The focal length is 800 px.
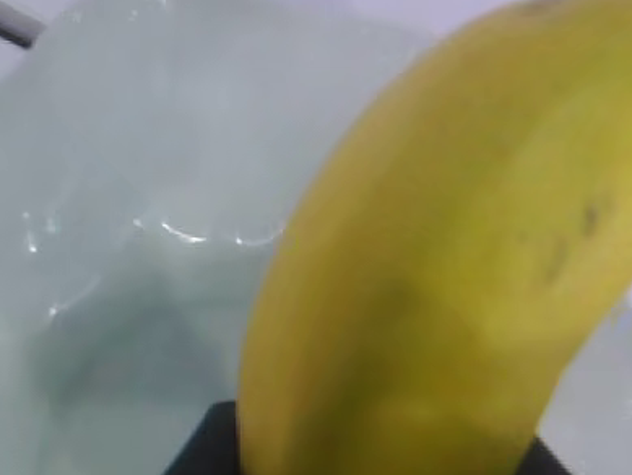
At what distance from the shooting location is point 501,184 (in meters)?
0.077

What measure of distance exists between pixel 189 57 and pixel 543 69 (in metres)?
0.131

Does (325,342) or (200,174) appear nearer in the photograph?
(325,342)

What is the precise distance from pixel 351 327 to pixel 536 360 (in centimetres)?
2.0

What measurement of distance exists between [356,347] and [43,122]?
0.398 feet

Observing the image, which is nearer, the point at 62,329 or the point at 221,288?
the point at 62,329

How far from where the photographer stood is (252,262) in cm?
20.6

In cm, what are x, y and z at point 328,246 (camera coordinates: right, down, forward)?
(0.1, 0.1, 8.3)

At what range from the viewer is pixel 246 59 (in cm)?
20.3

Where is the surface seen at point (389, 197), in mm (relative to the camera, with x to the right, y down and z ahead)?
(7, -4, 80)

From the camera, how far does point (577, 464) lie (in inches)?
8.65

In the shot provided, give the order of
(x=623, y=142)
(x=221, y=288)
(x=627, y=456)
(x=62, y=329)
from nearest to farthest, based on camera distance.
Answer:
(x=623, y=142), (x=62, y=329), (x=221, y=288), (x=627, y=456)

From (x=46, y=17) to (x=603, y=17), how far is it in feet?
0.470

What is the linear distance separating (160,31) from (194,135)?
0.026 meters

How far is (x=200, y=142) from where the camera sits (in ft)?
0.637

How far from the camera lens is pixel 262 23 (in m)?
0.209

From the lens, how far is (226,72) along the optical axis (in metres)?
0.200

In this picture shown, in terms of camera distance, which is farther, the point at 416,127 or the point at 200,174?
the point at 200,174

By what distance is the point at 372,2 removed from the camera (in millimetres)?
240

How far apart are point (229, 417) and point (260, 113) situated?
10.6cm

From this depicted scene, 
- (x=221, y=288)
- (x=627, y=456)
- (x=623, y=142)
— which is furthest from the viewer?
(x=627, y=456)

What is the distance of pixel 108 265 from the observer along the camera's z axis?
0.185 metres

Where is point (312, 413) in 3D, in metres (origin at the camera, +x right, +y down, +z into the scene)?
(0.000, 0.018, 0.082)
